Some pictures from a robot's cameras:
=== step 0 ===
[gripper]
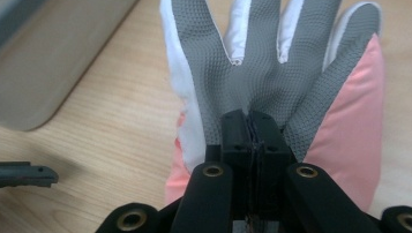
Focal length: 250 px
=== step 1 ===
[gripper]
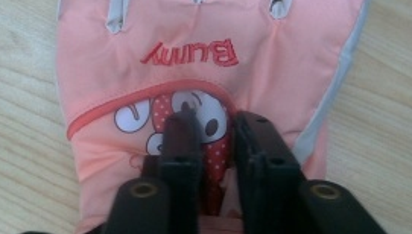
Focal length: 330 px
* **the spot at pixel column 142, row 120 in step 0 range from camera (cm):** 22.3
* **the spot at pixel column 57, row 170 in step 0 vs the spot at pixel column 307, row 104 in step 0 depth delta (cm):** 8.3
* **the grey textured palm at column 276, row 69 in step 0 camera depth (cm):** 13.8
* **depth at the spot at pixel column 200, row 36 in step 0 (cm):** 12.8
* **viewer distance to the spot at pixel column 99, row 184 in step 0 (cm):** 20.2
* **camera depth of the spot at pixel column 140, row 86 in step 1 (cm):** 9.4
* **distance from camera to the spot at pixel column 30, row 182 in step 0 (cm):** 18.3
